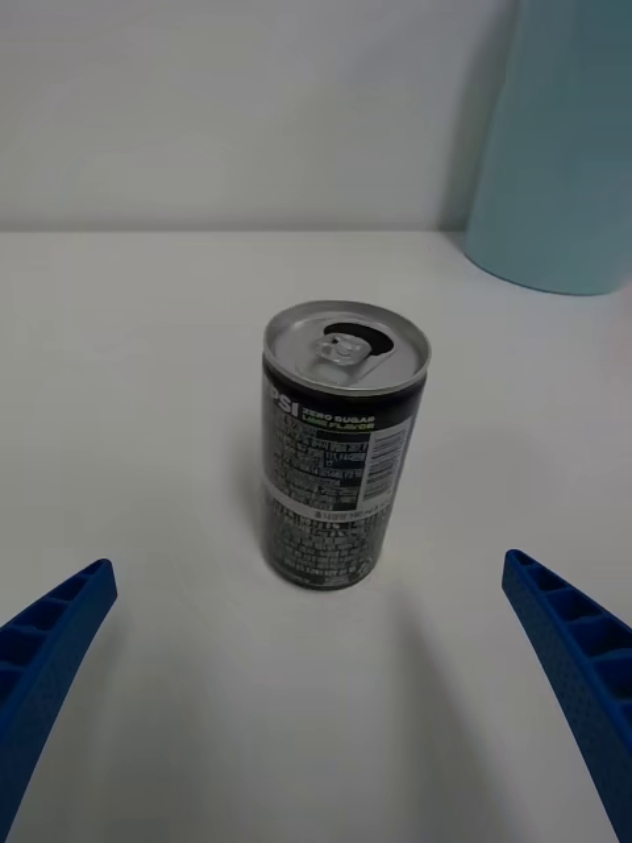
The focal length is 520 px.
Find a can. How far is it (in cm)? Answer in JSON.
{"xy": [344, 447], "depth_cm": 15.2}
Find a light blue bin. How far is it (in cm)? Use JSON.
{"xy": [560, 145], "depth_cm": 37.7}
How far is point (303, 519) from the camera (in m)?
0.174
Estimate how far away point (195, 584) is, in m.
0.198
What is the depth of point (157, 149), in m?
0.447
